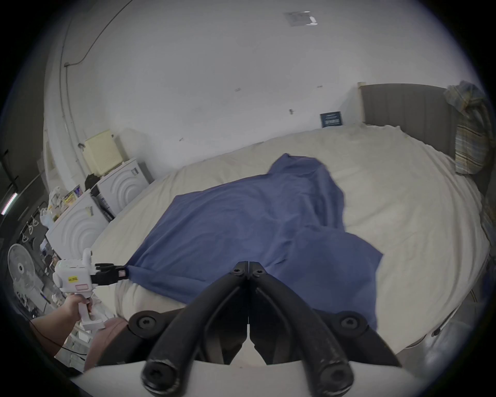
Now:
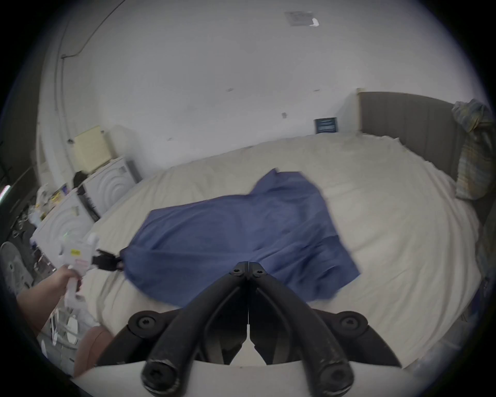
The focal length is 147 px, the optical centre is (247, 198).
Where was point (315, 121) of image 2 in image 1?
[321, 115]
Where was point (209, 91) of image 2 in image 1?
[218, 92]
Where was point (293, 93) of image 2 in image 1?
[298, 90]
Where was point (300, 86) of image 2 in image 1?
[304, 83]
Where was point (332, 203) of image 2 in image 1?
[342, 182]
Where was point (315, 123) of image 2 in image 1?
[320, 118]
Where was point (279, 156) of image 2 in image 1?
[290, 148]
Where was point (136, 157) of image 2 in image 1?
[147, 158]
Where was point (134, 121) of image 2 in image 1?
[144, 124]
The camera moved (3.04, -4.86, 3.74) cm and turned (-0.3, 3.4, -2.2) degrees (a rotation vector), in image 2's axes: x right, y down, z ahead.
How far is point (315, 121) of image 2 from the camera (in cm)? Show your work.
Match in image 1: (321, 115)
Lens distortion: too large to triangulate
Depth ≈ 91.6 cm
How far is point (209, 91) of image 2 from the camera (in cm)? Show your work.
Match in image 1: (218, 92)
Lens distortion: too large to triangulate
Depth ≈ 88.5 cm
